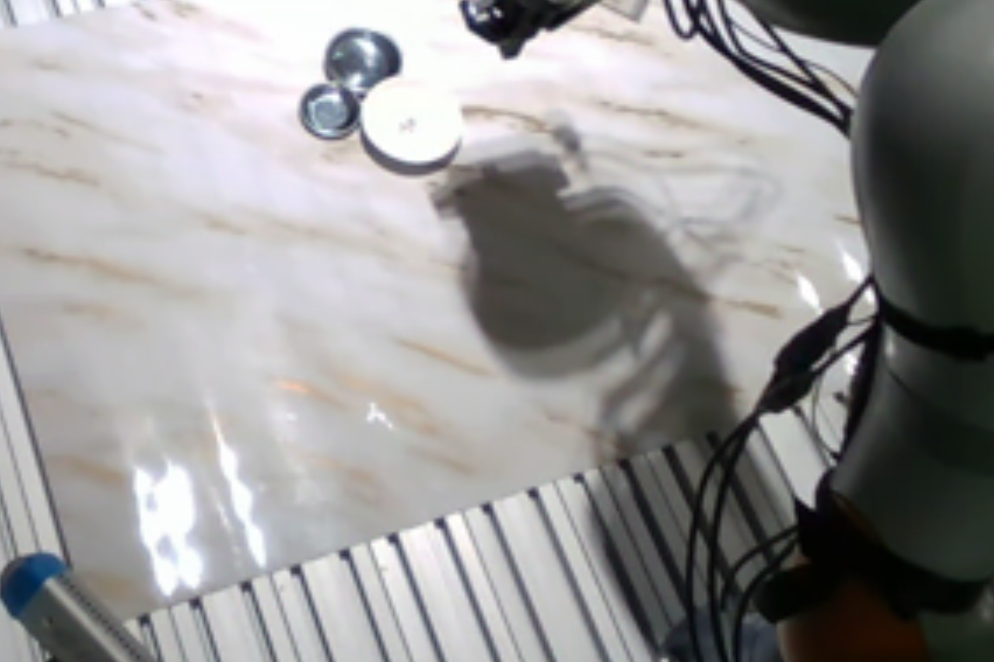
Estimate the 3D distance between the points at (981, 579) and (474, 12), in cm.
62.2
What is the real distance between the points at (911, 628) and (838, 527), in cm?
7.1
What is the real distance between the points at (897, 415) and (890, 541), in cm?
7.6
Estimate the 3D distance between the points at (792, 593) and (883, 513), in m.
0.089
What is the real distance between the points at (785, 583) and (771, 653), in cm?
4.8
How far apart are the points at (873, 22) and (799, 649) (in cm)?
38.3
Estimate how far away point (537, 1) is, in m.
1.285
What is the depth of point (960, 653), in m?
0.941
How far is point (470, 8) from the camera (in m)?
1.325
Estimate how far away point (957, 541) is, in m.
0.908
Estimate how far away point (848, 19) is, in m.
0.904
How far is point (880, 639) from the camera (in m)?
0.943
